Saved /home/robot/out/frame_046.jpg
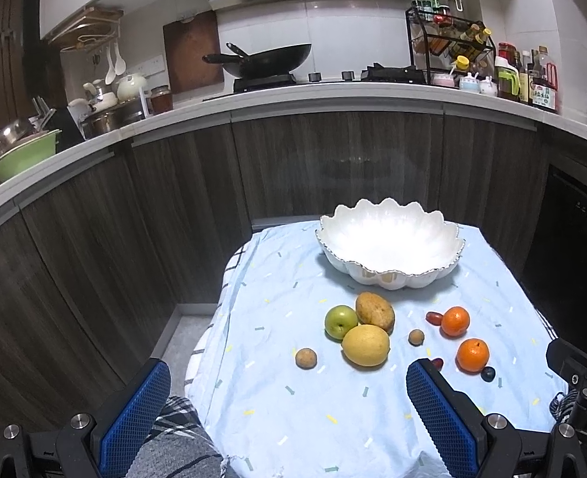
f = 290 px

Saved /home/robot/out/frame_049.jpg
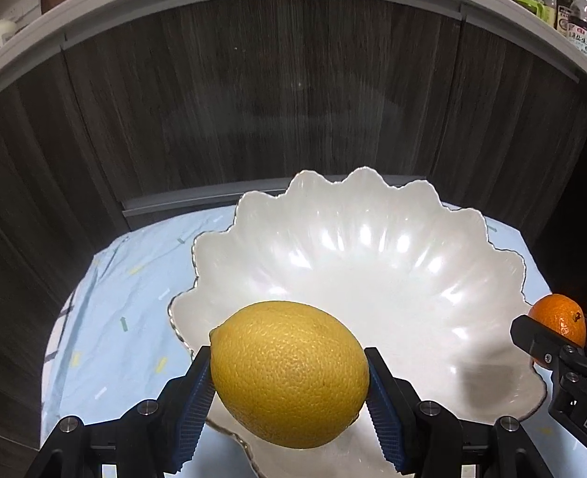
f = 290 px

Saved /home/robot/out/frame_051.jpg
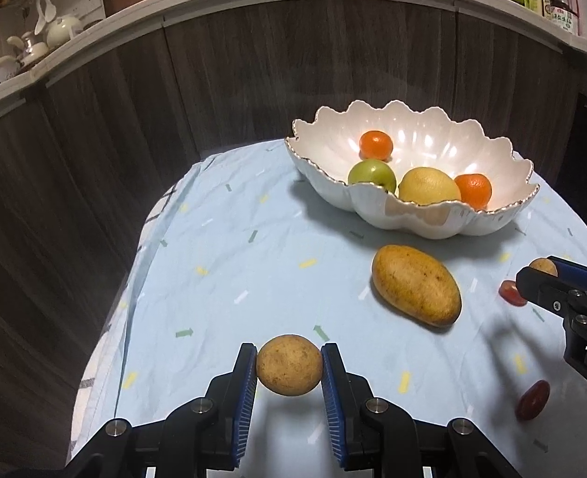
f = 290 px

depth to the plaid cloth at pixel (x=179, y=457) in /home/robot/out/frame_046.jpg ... 19.6 centimeters
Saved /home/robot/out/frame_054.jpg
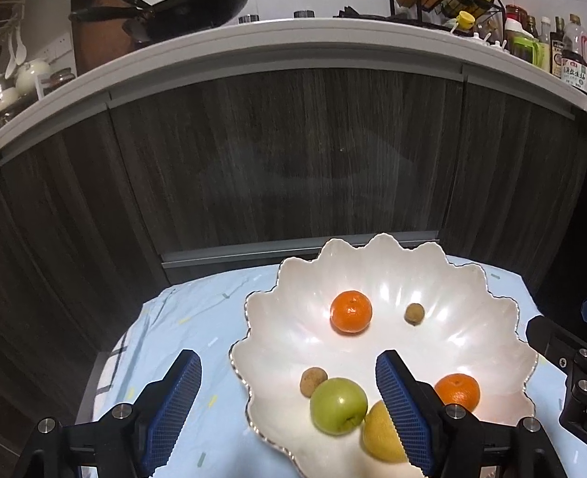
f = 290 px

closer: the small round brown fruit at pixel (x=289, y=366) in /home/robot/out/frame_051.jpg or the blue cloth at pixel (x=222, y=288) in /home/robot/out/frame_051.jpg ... the small round brown fruit
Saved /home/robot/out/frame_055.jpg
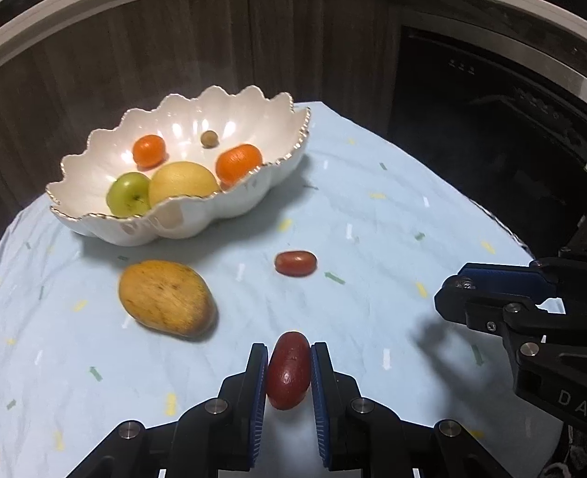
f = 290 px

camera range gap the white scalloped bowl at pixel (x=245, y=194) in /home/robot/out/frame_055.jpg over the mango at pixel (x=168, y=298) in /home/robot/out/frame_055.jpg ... 3.9 centimeters
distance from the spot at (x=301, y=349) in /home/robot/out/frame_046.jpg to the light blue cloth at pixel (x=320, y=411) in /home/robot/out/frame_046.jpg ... 8.6 centimeters
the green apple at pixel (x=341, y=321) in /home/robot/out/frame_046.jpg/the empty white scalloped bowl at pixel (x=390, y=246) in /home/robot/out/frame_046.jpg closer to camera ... the green apple
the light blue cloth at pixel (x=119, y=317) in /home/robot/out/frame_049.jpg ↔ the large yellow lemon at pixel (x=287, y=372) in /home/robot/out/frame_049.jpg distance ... 22.7 centimeters
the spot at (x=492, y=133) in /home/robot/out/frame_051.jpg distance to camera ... 55.5 centimeters
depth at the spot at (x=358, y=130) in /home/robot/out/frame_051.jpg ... 37.8 centimeters
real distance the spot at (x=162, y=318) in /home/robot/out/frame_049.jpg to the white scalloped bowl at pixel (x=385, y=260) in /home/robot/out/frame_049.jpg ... 21.9 centimeters
